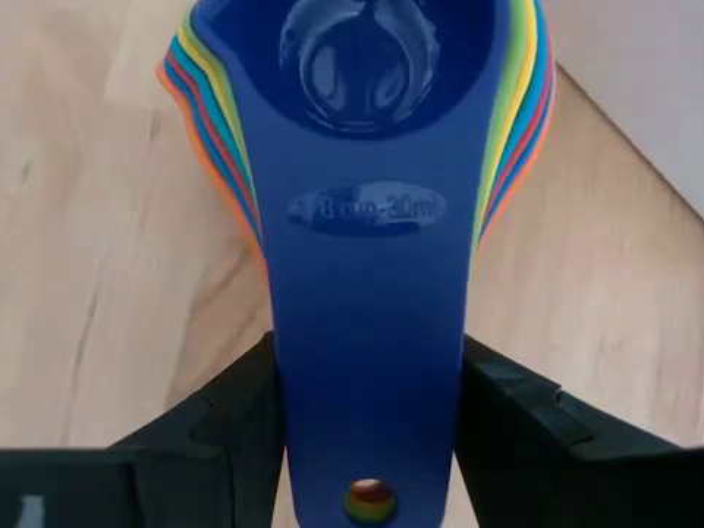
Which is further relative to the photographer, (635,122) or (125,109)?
(635,122)

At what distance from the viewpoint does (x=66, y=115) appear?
0.145m

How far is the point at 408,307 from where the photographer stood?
0.268ft

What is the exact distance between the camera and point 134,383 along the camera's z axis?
14.0cm

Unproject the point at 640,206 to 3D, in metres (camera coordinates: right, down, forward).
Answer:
(0.109, -0.022, 0.185)

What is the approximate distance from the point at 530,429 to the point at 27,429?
0.138 metres

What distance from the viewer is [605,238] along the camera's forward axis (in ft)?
0.591

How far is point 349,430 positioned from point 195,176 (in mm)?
101

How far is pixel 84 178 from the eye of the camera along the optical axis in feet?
0.473

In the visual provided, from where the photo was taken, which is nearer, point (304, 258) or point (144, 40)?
point (304, 258)

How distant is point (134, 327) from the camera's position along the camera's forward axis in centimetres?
14.2

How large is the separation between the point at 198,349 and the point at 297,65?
0.099 metres

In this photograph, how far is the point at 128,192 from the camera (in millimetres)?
147

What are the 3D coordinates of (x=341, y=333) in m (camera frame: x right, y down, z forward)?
(-0.002, 0.012, 0.082)

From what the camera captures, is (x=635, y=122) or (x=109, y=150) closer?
(x=109, y=150)

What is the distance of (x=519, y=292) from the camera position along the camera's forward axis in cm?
17.0

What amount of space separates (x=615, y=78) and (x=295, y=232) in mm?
147
